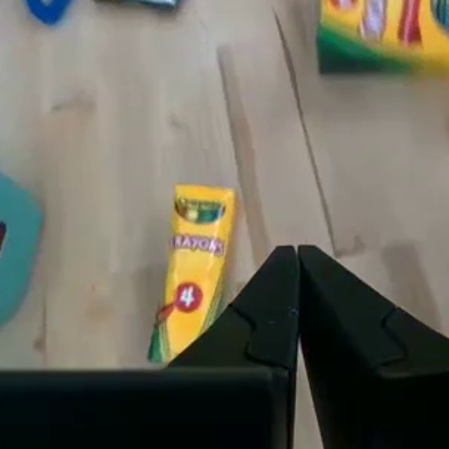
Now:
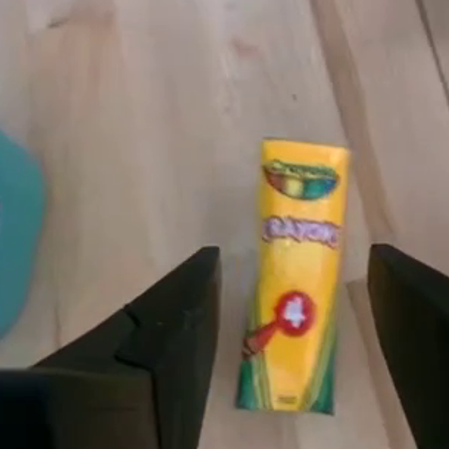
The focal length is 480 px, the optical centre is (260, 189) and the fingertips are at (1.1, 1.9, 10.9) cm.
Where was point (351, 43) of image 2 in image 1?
[248, 120]
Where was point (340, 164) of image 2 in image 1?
[228, 199]
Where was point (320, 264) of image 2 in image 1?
[207, 265]
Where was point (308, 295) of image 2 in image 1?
[197, 285]
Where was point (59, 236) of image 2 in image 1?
[48, 251]
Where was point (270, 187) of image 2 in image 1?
[177, 215]
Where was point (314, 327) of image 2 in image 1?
[200, 306]
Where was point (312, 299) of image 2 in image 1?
[200, 287]
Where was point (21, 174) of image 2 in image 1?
[23, 207]
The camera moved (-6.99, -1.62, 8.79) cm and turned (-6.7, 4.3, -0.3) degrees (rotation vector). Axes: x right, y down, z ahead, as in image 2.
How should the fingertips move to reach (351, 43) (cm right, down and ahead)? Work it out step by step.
Same point in image 1: (248, 120)
Lens distortion: small
Corrected for the turn = (248, 120) rotated by (6.7, -4.3, 0.3) degrees = (212, 61)
Parallax in x = 212 - 351 = -139 px
Pixels from centre = 212 - 260 = -48 px
Depth = (focal length * move right - pixels from centre * move ahead) / parallax = (480 * (-6.99) - (-48) * 8.79) / (-139) = (-3355.2 - (-421.92)) / (-139) = -2933.28 / (-139) = 21.1 cm
Right of the camera = (x - centre x) * depth / focal length = (351 - 260) * 21.1 / 480 = 4.0 cm
Down from the camera = (y - centre y) * depth / focal length = (43 - 189) * 21.1 / 480 = -6.4 cm
From the fingertips = (right, down, depth) - fingertips = (4.0, -6.4, 21.1) - (1.1, 1.9, 10.9) = (2.9, -8.3, 10.2) cm
Between the fingers? no
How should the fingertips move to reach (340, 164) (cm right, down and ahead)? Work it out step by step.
Same point in image 1: (228, 199)
Lens distortion: small
Corrected for the turn = (228, 199) rotated by (6.7, -4.3, 0.3) degrees = (191, 142)
Parallax in x = 191 - 340 = -149 px
Pixels from centre = 191 - 260 = -69 px
Depth = (focal length * move right - pixels from centre * move ahead) / parallax = (480 * (-6.99) - (-69) * 8.79) / (-149) = (-3355.2 - (-606.51)) / (-149) = -2748.69 / (-149) = 18.4 cm
Right of the camera = (x - centre x) * depth / focal length = (340 - 260) * 18.4 / 480 = 3.1 cm
Down from the camera = (y - centre y) * depth / focal length = (164 - 189) * 18.4 / 480 = -1.0 cm
From the fingertips = (right, down, depth) - fingertips = (3.1, -1.0, 18.4) - (1.1, 1.9, 10.9) = (2.0, -2.9, 7.5) cm
Between the fingers? no
